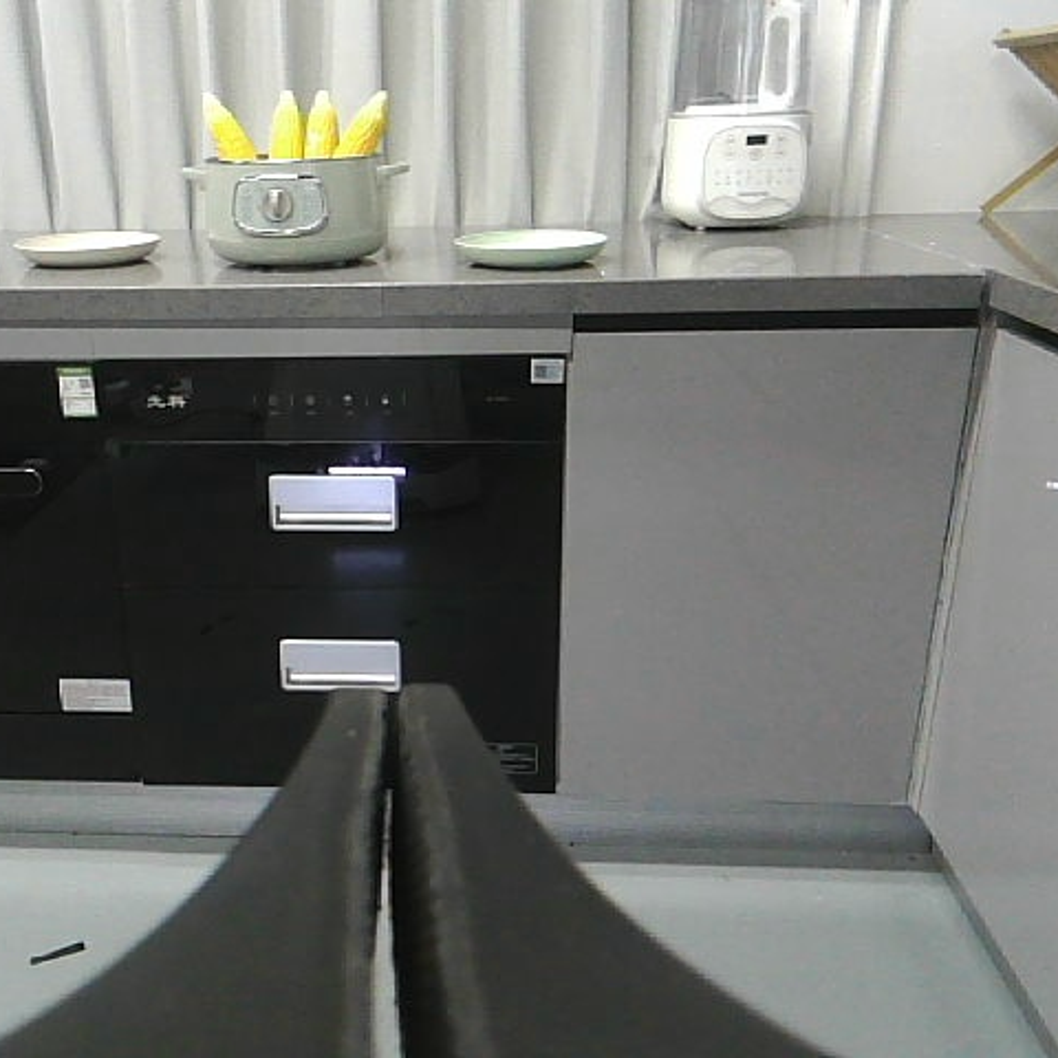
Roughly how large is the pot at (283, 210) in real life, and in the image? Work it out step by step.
Physical size: about 22.9 cm
Opposite edges: (206, 212), (385, 209)
Size in pixels = sqrt((385 - 206)^2 + (212 - 209)^2) = 179 px
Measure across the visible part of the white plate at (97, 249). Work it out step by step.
Physical size: about 18.4 cm
Opposite edges: (14, 249), (153, 249)
Size in pixels = 153 - 14 = 139 px
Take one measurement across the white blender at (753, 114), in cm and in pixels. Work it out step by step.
Physical size: about 18.9 cm
Opposite edges: (673, 111), (807, 116)
Size in pixels = sqrt((807 - 673)^2 + (116 - 111)^2) = 134 px
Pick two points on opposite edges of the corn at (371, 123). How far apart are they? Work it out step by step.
Physical size: about 8.9 cm
Opposite edges: (351, 155), (387, 98)
Size in pixels = sqrt((387 - 351)^2 + (155 - 98)^2) = 67 px
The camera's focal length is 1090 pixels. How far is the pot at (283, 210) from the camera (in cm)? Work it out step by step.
Distance from the camera = focal length * physical size / size in pixels = 1090 * 22.9 / 179 = 139.4 cm
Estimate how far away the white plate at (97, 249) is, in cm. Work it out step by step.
Distance from the camera = focal length * physical size / size in pixels = 1090 * 18.4 / 139 = 144.3 cm
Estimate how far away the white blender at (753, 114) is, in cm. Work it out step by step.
Distance from the camera = focal length * physical size / size in pixels = 1090 * 18.9 / 134 = 153.7 cm
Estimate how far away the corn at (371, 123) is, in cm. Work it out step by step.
Distance from the camera = focal length * physical size / size in pixels = 1090 * 8.9 / 67 = 144.8 cm
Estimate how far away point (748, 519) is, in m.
1.35
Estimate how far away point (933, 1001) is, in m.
1.28
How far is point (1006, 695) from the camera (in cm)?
120.6
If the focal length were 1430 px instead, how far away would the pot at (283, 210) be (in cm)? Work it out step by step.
Distance from the camera = focal length * physical size / size in pixels = 1430 * 22.9 / 179 = 182.9 cm
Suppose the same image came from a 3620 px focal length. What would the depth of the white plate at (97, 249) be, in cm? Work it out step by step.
Distance from the camera = focal length * physical size / size in pixels = 3620 * 18.4 / 139 = 479.2 cm
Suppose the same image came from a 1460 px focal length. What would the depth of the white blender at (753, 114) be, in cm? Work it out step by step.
Distance from the camera = focal length * physical size / size in pixels = 1460 * 18.9 / 134 = 205.9 cm
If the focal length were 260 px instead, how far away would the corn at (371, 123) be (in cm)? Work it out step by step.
Distance from the camera = focal length * physical size / size in pixels = 260 * 8.9 / 67 = 34.5 cm
